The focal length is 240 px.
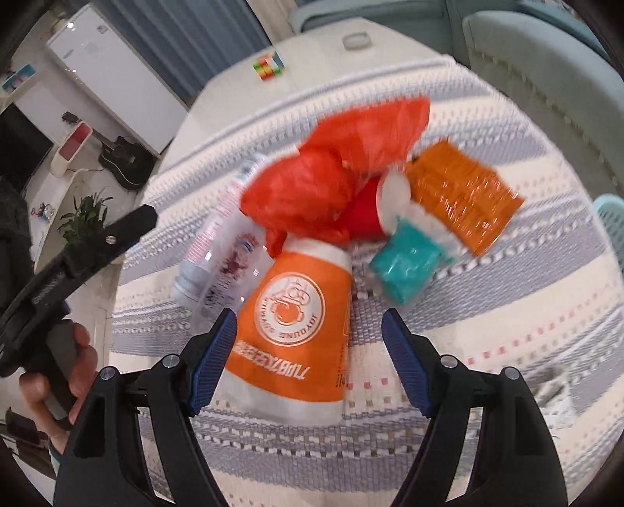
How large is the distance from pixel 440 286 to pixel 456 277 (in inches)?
0.58

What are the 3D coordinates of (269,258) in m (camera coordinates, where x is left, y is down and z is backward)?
(0.030, 0.004, -0.169)

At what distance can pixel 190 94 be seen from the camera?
160.0 cm

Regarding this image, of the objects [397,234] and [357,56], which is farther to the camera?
[357,56]

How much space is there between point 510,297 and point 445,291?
0.054 meters

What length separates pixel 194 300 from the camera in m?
0.200

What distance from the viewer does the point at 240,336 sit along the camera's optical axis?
13.8 cm

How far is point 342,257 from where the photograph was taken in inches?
6.18

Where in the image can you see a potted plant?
[84, 218]

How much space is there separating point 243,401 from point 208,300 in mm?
84

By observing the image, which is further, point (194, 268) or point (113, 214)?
point (113, 214)

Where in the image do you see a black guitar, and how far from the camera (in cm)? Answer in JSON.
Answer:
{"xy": [127, 160], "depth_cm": 136.9}

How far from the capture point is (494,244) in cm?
14.9

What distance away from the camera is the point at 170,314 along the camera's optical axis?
0.818 ft

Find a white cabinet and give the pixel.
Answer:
(113, 78)

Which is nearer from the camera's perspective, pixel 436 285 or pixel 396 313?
pixel 396 313

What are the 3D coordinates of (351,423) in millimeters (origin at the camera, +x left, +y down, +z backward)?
(-28, 121, -138)

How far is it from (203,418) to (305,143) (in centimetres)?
25.6

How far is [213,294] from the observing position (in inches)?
6.81

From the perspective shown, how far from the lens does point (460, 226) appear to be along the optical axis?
16.0 cm
